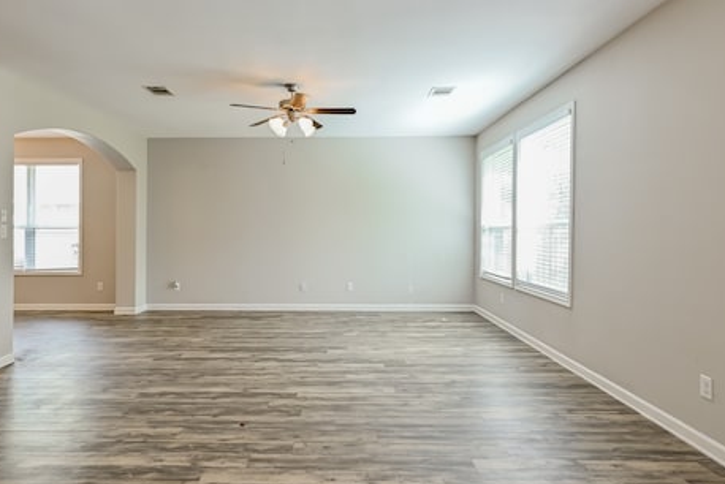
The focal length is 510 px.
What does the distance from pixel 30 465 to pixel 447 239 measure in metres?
6.42

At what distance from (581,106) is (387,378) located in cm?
283

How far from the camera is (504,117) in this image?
6.59 m

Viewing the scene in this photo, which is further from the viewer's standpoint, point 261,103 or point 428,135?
point 428,135

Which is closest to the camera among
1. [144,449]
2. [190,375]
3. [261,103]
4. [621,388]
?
[144,449]

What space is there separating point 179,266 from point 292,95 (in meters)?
4.06

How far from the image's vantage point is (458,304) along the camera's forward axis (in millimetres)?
8148

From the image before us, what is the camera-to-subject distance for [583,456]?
2.68 meters

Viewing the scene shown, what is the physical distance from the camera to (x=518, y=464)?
102 inches

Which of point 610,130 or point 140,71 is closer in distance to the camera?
point 610,130

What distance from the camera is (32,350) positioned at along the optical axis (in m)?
5.37

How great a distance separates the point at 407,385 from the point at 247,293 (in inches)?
188

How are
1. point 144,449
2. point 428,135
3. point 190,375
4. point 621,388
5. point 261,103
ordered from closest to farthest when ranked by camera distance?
point 144,449
point 621,388
point 190,375
point 261,103
point 428,135

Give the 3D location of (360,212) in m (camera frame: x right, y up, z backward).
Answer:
(-0.03, 0.46, -8.20)

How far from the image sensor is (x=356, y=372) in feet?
14.5

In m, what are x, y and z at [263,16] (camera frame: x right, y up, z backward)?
(-0.68, 1.56, -3.65)

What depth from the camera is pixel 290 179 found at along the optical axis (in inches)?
325

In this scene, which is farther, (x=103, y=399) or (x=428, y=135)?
(x=428, y=135)

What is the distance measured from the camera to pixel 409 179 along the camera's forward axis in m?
8.18

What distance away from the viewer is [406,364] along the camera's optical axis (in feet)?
15.4

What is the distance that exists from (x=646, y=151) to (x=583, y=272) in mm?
1247

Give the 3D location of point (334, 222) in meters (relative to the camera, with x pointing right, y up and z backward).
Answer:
(-0.43, 0.31, -8.21)

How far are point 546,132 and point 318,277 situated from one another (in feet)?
14.2
